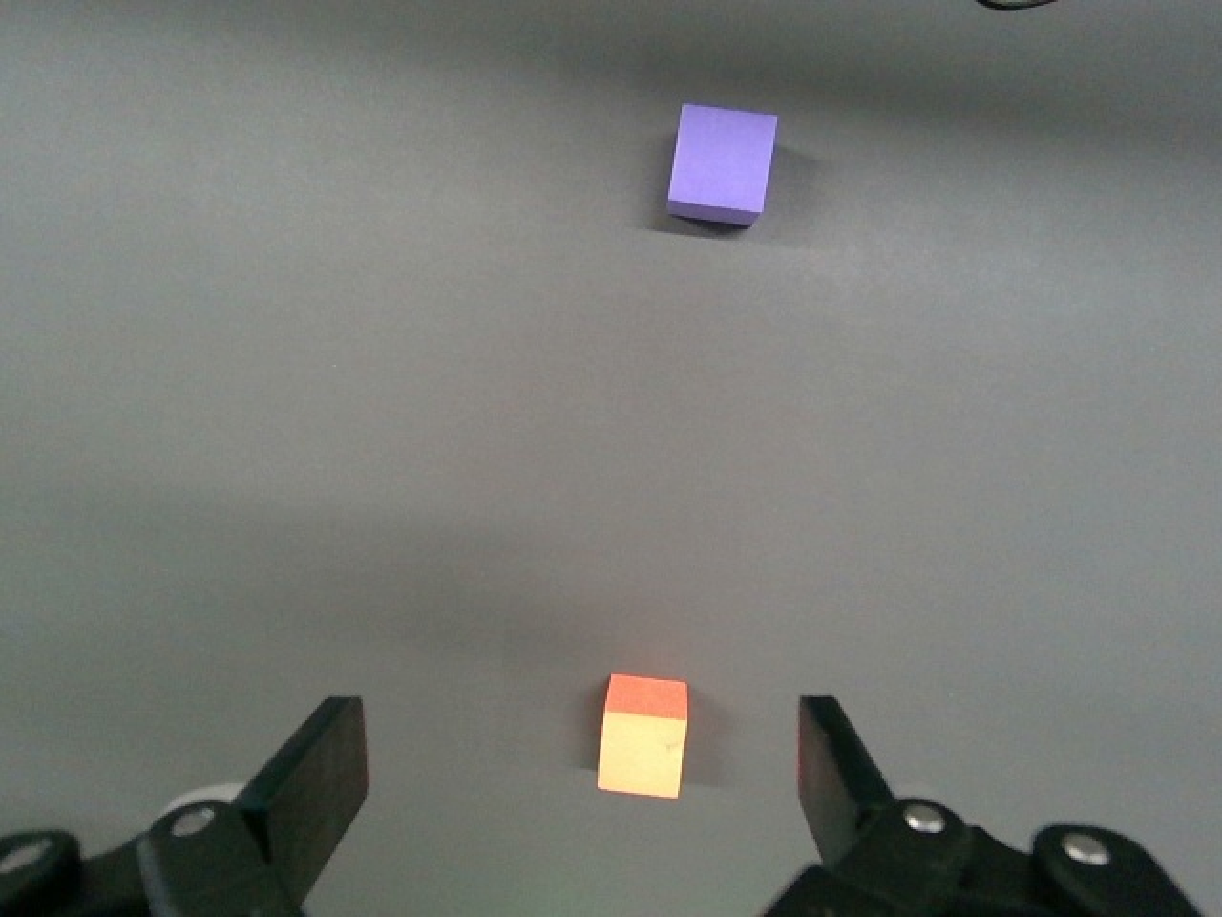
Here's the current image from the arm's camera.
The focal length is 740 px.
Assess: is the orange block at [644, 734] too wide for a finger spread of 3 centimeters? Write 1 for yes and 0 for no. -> 1
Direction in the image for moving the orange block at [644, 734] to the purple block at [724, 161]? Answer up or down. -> Up
